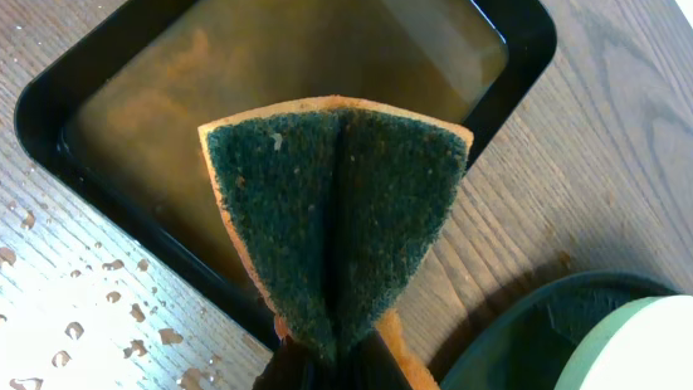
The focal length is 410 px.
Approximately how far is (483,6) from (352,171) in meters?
0.26

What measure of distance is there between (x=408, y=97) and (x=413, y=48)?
0.03 metres

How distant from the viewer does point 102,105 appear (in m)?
0.21

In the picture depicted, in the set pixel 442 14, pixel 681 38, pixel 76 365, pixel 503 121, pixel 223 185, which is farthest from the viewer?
pixel 681 38

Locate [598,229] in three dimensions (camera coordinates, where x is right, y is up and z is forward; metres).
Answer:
(0.206, -0.028, 0.340)

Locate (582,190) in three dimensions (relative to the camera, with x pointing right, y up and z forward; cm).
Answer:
(19.0, 0.4, 33.4)

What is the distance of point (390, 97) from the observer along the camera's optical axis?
0.27m

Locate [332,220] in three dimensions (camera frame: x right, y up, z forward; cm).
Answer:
(-0.3, -0.5, 7.9)

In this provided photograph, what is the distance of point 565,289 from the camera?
31.0 centimetres

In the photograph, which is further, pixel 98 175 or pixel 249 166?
pixel 98 175

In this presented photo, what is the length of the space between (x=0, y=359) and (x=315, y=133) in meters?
0.22

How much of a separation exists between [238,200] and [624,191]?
378 mm

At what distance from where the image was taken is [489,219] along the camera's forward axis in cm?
30.2

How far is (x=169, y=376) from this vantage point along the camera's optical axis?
223 millimetres

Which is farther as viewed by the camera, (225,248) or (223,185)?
(225,248)

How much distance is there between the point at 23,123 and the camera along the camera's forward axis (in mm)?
167

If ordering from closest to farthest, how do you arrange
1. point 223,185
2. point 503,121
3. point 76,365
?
point 223,185 < point 76,365 < point 503,121

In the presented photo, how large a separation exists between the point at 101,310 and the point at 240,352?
80 millimetres

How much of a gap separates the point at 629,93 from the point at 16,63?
0.44 m

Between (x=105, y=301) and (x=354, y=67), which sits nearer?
(x=105, y=301)

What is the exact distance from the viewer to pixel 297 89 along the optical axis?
0.25m

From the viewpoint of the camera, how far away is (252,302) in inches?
9.33

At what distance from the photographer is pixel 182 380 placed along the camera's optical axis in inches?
8.89
